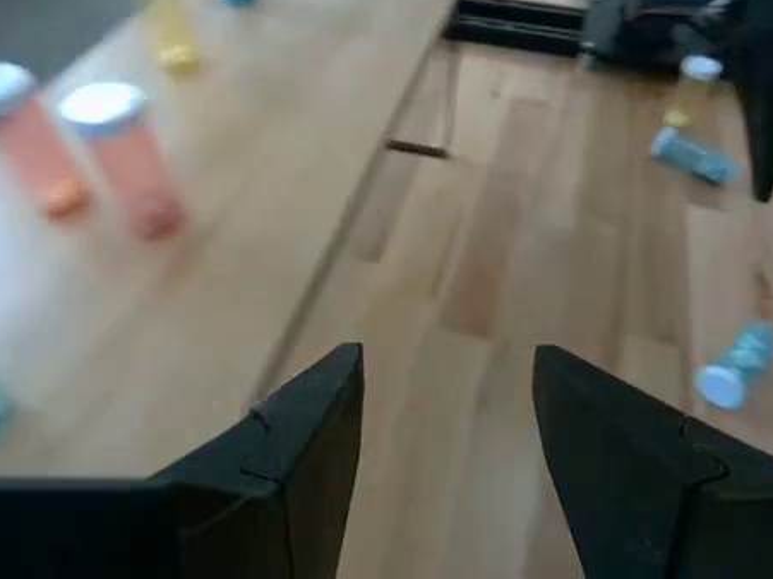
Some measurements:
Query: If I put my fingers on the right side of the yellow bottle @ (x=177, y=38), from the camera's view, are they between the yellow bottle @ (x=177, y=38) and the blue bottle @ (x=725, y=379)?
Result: yes
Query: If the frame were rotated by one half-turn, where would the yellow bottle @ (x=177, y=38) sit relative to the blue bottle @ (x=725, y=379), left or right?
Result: right
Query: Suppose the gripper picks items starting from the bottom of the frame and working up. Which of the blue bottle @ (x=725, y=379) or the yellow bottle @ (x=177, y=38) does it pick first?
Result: the blue bottle
